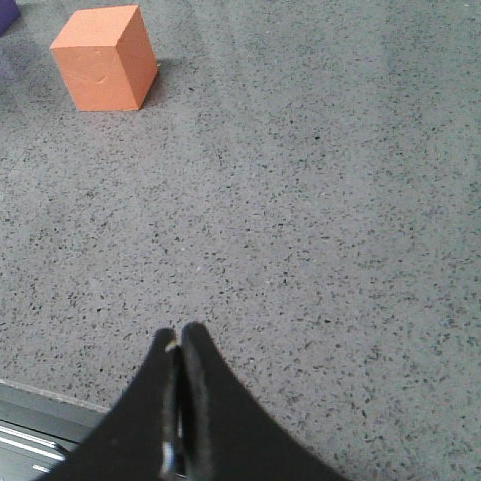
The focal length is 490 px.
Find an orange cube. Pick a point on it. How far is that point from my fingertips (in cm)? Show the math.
Where the fingertips would meet: at (191, 364), depth ≈ 11.7 cm
Orange cube: at (103, 52), depth ≈ 38.4 cm
Ahead = object depth − fingertip depth = 38.4 − 11.7 = 26.7 cm
Right of the fingertips ≈ -6.1 cm
Down from the fingertips ≈ -16.8 cm
Distance = √(ahead² + right² + down²) = √(26.7² + (-6.1)² + (-16.8)²) = 32.1 cm
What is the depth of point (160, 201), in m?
0.345
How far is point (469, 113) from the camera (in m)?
0.332
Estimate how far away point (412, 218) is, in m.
0.289
